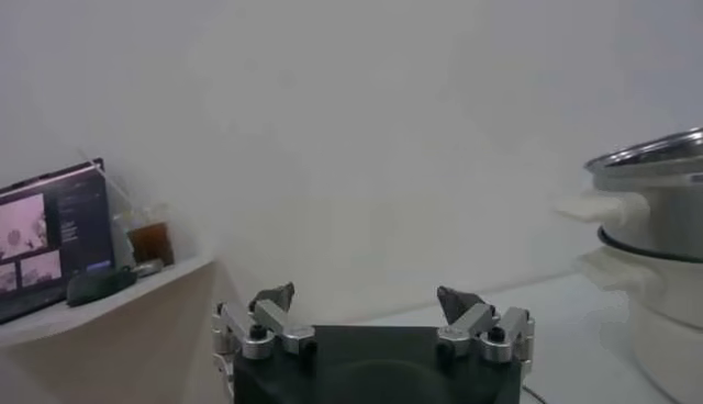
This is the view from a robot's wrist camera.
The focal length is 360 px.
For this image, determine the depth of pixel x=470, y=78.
62.9 cm
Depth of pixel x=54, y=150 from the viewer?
76.7 cm
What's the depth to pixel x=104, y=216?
73.6 cm
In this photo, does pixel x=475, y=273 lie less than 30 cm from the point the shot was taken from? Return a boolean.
false
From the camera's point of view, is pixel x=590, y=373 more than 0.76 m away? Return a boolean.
false
